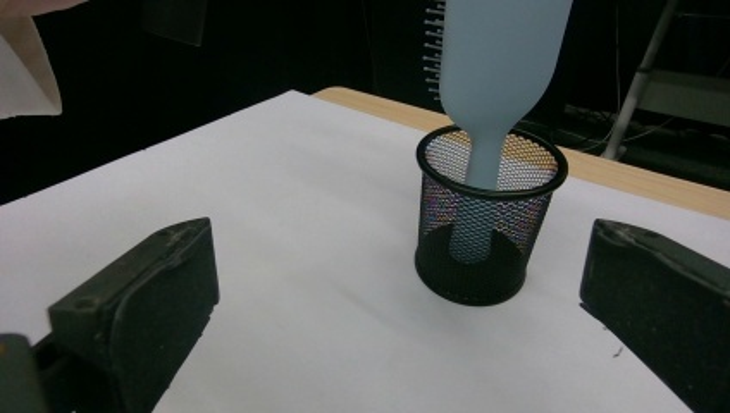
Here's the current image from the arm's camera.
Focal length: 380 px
> How far off is the spot at pixel (300, 143) from the spot at pixel (577, 131)? I need it in m. Answer in JSON.
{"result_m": 1.718}
> i need the depth for the spot at pixel (300, 143)
I need it in m. Answer in JSON.
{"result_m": 0.460}
> Between the spot at pixel (577, 131) and the spot at pixel (369, 140), which is further from where the shot was taken? Answer in JSON.
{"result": "spot at pixel (577, 131)"}
